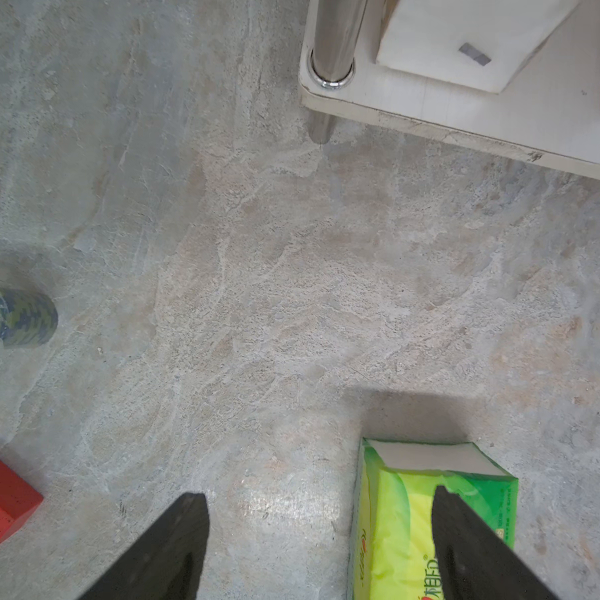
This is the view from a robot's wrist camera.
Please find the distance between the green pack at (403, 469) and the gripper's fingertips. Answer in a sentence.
The gap between the jaw tips and the green pack at (403, 469) is about 13.9 centimetres.
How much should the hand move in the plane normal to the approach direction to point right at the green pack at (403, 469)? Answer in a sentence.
In gripper coordinates, pointing the fingers straight at the green pack at (403, 469) calls for a shift of 5.2 centimetres to the right and 9.4 centimetres down.
